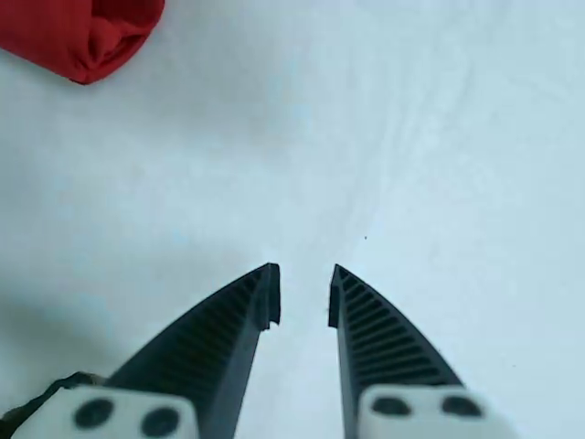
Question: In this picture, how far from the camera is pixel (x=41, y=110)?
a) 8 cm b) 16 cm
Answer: b

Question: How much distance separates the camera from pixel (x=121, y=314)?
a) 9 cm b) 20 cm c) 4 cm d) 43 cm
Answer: b

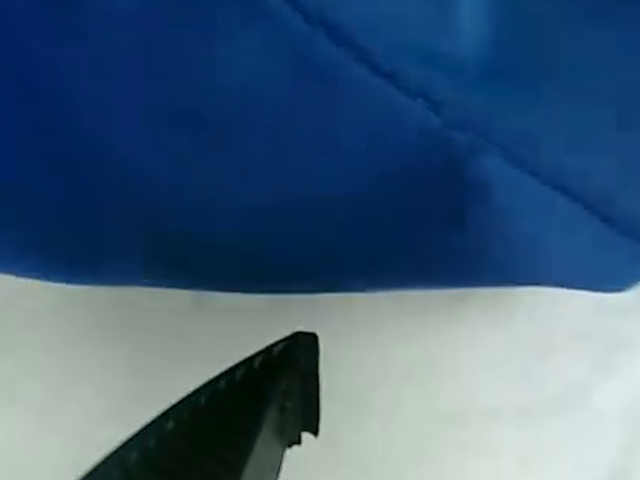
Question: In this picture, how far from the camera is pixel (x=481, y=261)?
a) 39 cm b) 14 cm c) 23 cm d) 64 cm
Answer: b

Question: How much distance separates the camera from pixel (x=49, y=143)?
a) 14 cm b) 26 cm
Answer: a

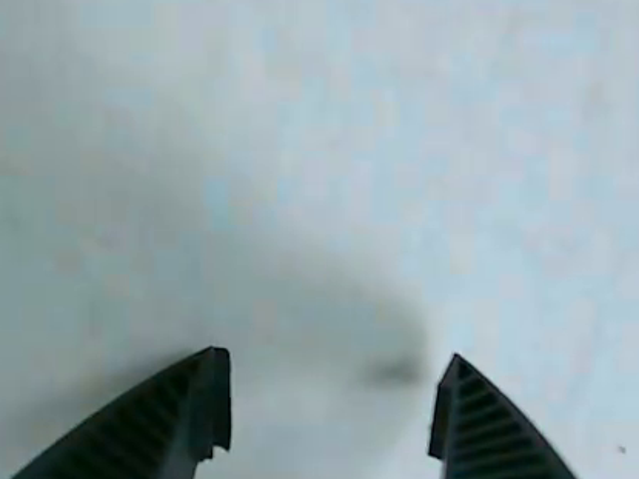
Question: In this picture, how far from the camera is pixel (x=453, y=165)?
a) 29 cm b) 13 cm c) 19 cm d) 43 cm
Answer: b

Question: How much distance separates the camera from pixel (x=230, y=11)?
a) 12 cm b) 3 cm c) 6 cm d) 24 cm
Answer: a

